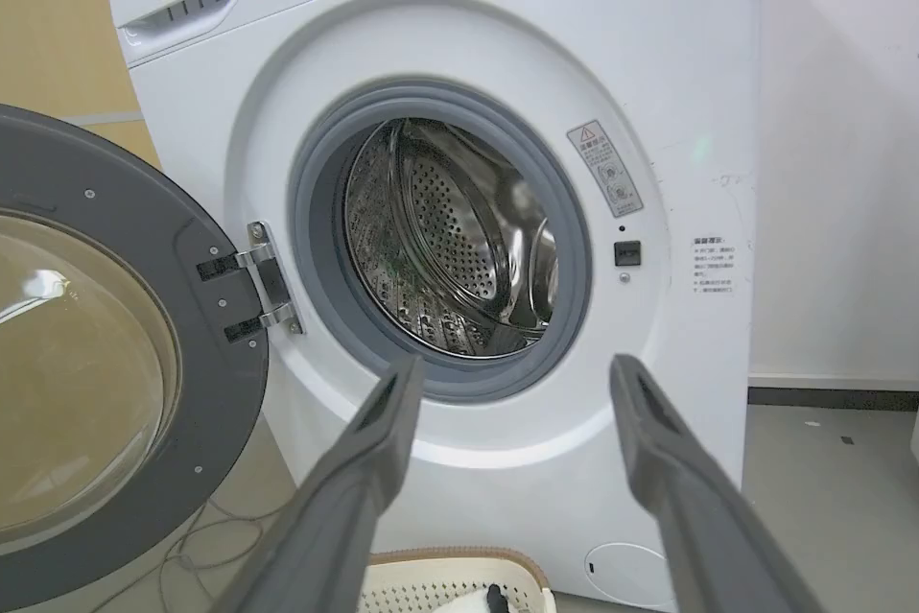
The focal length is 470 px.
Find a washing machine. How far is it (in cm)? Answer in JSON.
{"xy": [452, 190], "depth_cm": 79.0}
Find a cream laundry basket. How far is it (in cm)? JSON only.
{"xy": [417, 578], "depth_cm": 57.0}
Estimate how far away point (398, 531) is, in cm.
67.0
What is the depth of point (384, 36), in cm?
39.7
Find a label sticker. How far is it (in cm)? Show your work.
Location: (588, 135)
Endpoints: (581, 125), (631, 212)
Span in pixels = √((631 − 581)² + (212 − 125)²) = 100 px
Physical span ≈ 8.0 cm
Depth = focal length × physical span / span in pixels = 470 × 8.0 / 100 = 37.6 cm
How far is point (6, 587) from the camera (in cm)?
42.5
